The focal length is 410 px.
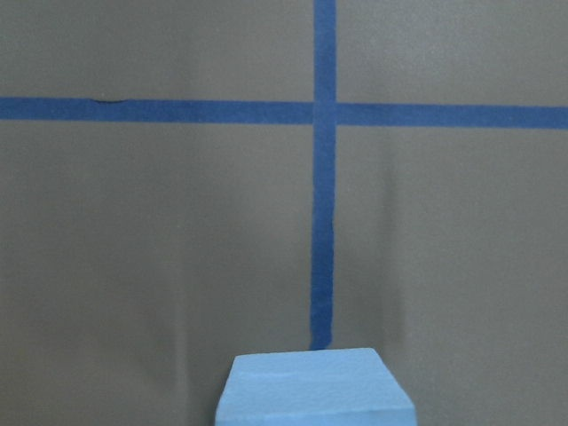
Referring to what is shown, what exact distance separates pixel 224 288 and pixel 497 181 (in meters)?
0.130

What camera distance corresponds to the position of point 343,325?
18.1 cm

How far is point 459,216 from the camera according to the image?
182 mm

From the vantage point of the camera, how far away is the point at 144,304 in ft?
0.594

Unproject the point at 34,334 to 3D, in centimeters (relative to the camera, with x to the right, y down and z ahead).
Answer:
(-11.0, 5.3, 18.1)

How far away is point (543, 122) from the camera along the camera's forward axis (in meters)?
0.182

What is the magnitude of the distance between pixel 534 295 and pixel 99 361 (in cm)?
19.4

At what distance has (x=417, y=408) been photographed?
0.181 meters

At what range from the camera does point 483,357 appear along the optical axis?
181 mm

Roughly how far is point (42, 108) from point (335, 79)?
0.131m

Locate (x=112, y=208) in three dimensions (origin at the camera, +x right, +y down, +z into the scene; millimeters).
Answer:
(-76, -3, 182)

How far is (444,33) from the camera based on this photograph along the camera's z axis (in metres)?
0.183

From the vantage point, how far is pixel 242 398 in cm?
13.2

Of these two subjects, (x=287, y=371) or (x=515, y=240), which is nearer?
(x=287, y=371)

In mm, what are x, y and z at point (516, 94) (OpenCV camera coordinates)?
(103, -53, 183)

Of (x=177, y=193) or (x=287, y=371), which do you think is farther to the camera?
(x=177, y=193)

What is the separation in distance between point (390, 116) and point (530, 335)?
0.377ft

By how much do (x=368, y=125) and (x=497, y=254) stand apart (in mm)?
80

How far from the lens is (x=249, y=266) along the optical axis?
0.595 ft

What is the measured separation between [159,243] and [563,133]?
18.5 centimetres
